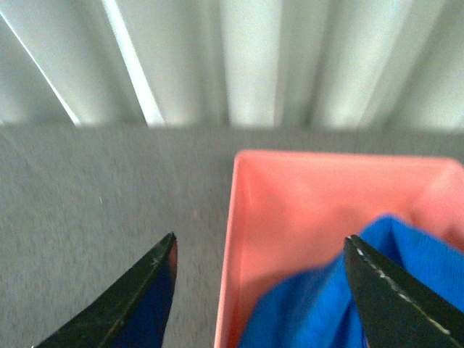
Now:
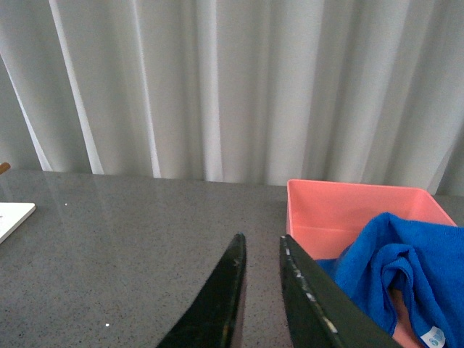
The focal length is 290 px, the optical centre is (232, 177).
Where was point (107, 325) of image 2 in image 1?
out of view
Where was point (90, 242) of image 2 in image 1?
out of view
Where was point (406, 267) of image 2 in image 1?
out of view
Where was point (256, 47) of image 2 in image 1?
out of view
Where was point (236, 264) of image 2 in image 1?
on the gripper
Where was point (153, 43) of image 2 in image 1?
out of view
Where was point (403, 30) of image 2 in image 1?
out of view
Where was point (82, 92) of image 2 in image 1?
out of view
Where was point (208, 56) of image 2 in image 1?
out of view
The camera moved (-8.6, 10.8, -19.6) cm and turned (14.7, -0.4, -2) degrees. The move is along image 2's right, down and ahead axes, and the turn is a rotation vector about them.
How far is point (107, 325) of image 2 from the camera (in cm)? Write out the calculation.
Same point in image 1: out of view, so can't triangulate
Depth ≈ 39.3 cm
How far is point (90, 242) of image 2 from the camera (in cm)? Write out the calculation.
Same point in image 1: out of view, so can't triangulate
Depth ≈ 53.8 cm
